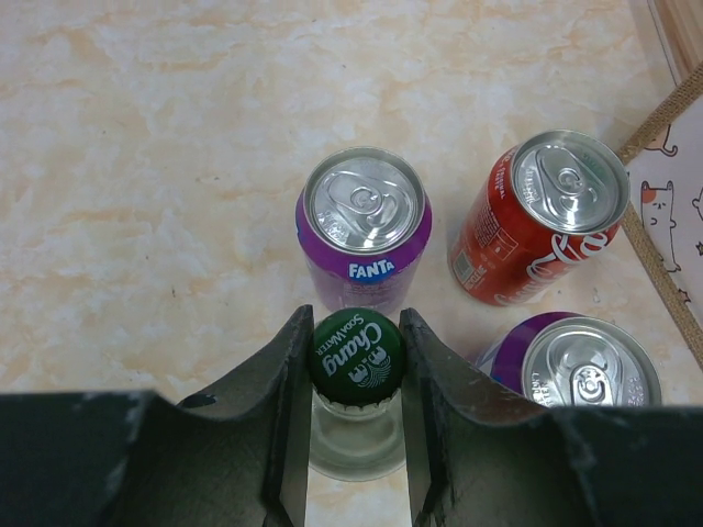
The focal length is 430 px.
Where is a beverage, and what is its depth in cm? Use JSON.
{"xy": [547, 209], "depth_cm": 18.9}
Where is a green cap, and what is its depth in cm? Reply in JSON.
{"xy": [357, 354], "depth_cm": 11.3}
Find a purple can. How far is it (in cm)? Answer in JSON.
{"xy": [363, 209], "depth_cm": 18.9}
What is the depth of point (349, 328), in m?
0.116
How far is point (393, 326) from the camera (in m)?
0.120
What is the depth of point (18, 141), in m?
0.337
